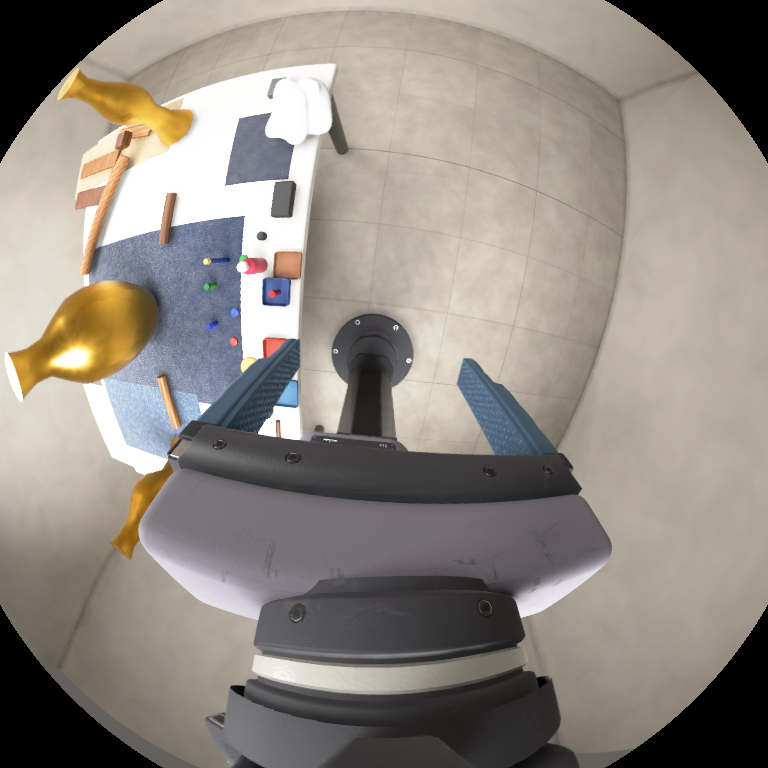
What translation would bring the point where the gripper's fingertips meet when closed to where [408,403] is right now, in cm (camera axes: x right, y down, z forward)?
(16.2, 14.5, 152.8)

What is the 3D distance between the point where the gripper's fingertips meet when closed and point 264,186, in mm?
765

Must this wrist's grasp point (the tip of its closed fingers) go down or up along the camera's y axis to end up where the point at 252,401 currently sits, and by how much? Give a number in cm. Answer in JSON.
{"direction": "down", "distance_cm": 2.6}

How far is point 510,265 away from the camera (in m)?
1.349

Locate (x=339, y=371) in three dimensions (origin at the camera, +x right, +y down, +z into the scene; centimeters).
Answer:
(-26.6, -7.5, 157.9)

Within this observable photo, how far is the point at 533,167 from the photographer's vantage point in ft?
3.470

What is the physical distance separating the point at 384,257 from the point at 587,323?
58.44 inches

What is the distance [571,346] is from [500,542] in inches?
79.89

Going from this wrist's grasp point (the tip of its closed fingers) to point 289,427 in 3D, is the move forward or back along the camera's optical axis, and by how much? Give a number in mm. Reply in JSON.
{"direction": "forward", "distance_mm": 735}

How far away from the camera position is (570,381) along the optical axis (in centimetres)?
169.1

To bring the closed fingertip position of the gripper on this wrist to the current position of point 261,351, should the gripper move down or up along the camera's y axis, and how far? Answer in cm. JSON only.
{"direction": "up", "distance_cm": 8.9}

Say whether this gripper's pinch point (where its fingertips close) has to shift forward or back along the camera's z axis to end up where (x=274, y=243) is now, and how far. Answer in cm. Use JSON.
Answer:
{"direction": "forward", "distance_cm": 45.8}

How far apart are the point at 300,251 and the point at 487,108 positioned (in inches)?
60.69

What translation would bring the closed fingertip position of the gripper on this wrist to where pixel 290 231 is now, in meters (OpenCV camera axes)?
(-0.268, -0.424, 0.446)

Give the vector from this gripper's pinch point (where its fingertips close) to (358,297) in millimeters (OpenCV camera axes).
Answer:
(-140, -466, 1228)

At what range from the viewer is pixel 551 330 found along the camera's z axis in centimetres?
152.1

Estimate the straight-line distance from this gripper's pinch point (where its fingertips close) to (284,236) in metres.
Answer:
0.675

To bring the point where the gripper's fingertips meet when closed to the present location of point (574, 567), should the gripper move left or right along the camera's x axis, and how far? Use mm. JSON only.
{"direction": "right", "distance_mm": 50}

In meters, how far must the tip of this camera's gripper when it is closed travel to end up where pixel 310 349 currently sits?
1.437

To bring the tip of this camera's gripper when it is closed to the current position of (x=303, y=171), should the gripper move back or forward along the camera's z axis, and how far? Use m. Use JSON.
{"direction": "forward", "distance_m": 0.365}
